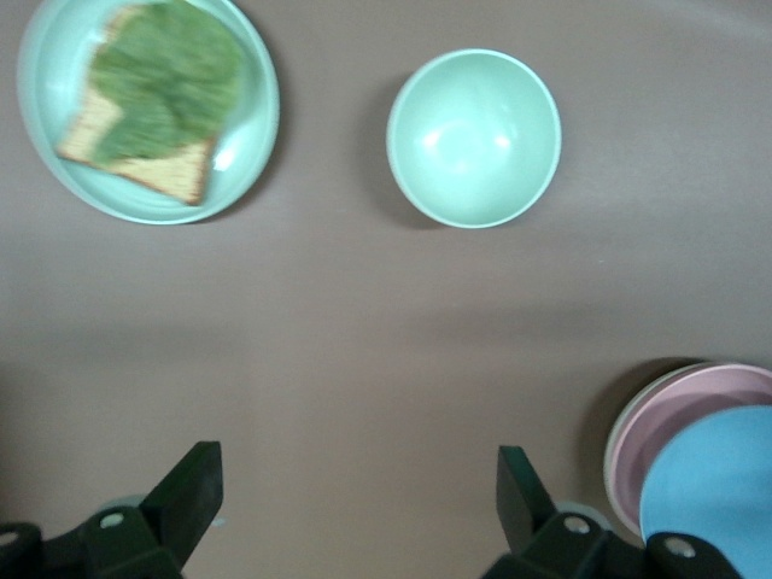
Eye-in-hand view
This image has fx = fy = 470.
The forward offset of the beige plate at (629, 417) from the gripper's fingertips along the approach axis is 26.7 cm.
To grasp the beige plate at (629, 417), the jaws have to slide right.
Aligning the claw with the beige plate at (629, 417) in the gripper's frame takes 23.5 cm right and 7.7 cm down.
